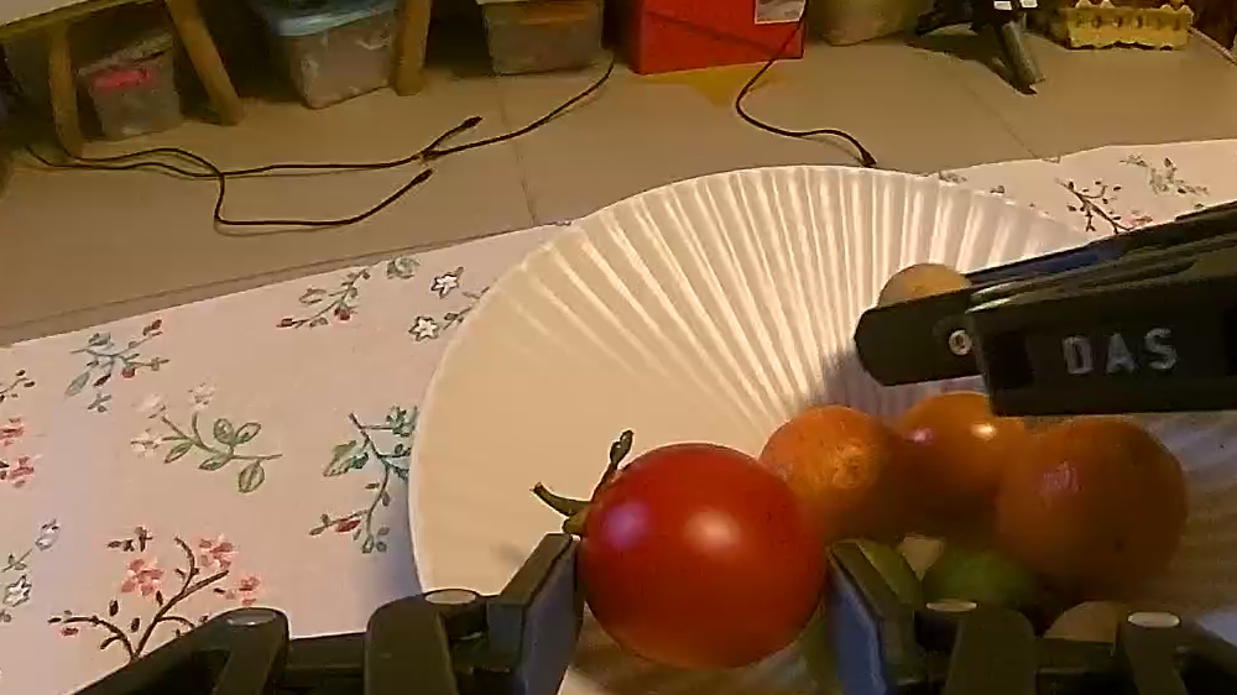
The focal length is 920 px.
Jaw opening for the glossy red round tomato at [700, 555]? In centimetres, please.

Looks like 3.7 centimetres.

what depth is the ribbed white paper plate at [729, 296] at
In centimetres, please.

That's 23.9 centimetres.

Could you estimate how far the cream tablecloth at [48, 444] is from the camera? In centimetres, please.

21.6 centimetres, roughly.

How far away from the viewer does the glossy red round tomato at [700, 555] sit? In centimetres, please.

Depth: 13.0 centimetres.

